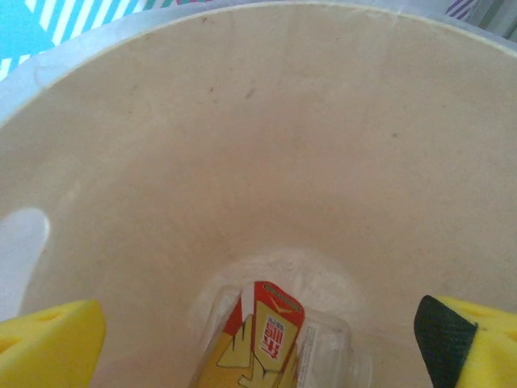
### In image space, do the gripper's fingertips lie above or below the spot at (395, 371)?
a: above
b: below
a

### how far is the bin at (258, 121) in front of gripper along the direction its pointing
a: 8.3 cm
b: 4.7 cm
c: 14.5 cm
c

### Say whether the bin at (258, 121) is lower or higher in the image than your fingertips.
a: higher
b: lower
a

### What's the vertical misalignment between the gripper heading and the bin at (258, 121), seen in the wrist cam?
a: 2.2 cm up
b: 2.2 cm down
a

